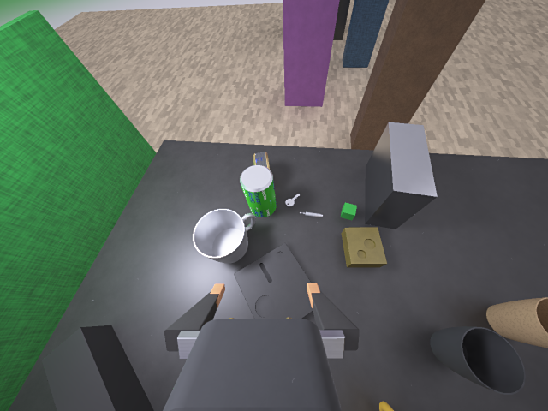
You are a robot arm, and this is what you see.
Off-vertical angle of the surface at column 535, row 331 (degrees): 2°
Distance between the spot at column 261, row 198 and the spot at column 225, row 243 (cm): 14 centimetres
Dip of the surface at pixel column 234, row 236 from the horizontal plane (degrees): 0°
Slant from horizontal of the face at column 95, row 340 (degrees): 90°
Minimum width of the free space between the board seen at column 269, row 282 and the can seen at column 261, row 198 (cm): 8 centimetres
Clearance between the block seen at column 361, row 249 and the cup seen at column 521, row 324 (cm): 18 centimetres
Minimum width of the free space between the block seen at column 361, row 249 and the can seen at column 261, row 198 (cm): 16 centimetres
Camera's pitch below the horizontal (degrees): 61°
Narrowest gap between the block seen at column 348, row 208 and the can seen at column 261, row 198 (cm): 15 centimetres
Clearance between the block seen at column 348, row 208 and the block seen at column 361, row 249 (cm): 3 centimetres
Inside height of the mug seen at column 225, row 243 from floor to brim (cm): 8 centimetres
